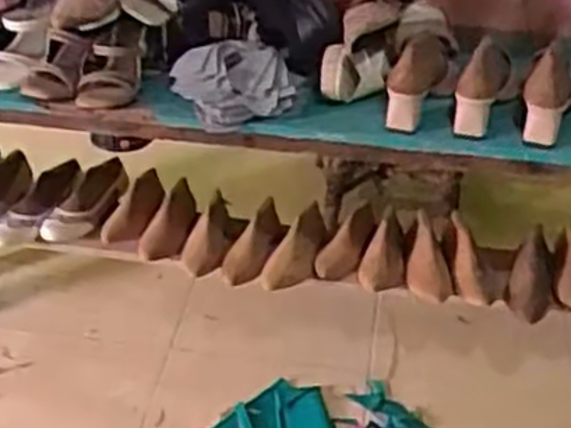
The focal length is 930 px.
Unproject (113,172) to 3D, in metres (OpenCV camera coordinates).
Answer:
(-0.347, -0.085, 1.872)

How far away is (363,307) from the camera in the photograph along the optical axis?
5.629 feet

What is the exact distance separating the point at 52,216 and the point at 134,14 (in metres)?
0.430

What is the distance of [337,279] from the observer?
167.0 cm

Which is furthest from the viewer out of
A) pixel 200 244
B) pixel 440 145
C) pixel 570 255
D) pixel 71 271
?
pixel 71 271

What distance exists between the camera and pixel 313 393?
168.6 centimetres

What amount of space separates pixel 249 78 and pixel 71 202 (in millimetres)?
544

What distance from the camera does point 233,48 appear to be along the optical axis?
1437mm

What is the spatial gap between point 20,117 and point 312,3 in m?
0.491

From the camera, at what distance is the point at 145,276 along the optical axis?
195.0cm

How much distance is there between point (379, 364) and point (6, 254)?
0.828m

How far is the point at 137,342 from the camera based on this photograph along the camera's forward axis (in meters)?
1.832

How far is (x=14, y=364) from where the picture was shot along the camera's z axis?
1779 millimetres

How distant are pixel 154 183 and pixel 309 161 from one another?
0.406 meters

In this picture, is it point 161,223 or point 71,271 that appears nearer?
point 161,223

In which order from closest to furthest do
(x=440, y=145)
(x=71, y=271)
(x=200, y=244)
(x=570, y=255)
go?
(x=440, y=145)
(x=570, y=255)
(x=200, y=244)
(x=71, y=271)

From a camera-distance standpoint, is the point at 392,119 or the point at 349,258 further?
the point at 349,258

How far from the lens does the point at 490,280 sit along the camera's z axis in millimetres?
1640

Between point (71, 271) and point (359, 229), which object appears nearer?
point (359, 229)

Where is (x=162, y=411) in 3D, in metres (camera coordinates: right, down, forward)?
(-0.221, 0.356, 1.667)

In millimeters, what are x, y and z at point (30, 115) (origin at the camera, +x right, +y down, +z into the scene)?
(-390, -151, 1416)

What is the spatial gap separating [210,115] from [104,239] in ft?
1.468

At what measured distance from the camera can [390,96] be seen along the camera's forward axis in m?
1.365
